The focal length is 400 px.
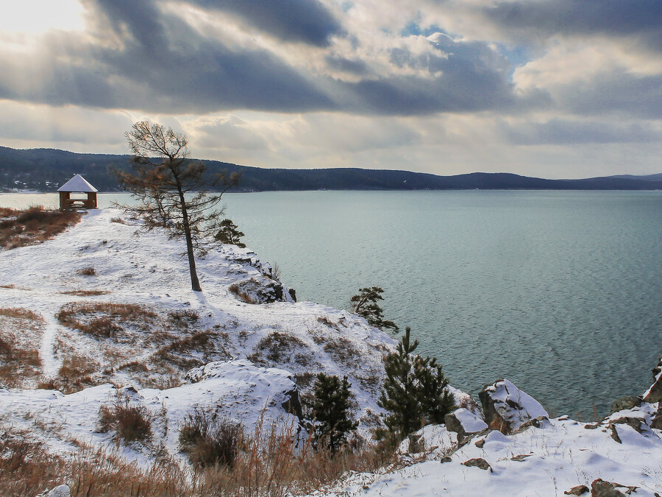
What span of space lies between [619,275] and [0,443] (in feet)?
207

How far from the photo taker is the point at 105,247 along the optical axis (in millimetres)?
43125

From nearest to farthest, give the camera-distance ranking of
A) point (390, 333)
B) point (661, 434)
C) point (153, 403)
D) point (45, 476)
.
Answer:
1. point (45, 476)
2. point (661, 434)
3. point (153, 403)
4. point (390, 333)

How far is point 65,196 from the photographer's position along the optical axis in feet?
191

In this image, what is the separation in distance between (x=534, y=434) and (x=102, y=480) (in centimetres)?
881

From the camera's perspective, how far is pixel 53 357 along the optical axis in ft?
65.3

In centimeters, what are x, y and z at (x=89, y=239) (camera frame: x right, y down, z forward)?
(-2480, -89, 4463)

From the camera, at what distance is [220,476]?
7136mm

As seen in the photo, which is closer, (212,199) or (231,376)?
(231,376)

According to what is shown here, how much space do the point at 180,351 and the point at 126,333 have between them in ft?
10.9

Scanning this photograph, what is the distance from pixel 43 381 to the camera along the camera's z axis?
56.3ft

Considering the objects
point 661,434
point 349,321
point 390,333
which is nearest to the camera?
point 661,434

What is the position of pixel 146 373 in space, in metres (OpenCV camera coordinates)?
(-8.81, 6.05, 20.46)

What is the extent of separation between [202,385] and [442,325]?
27651 mm

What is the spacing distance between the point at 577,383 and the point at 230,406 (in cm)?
2366

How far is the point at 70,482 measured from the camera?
23.1 feet

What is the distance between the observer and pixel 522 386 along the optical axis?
2580 cm

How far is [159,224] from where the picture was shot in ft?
110

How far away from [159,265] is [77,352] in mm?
19616

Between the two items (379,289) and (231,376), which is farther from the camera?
(379,289)

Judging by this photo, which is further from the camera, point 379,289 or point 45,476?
point 379,289

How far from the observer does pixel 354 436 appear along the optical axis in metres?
18.2

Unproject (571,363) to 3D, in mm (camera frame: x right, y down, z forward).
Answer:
(18111, 8634, 28504)
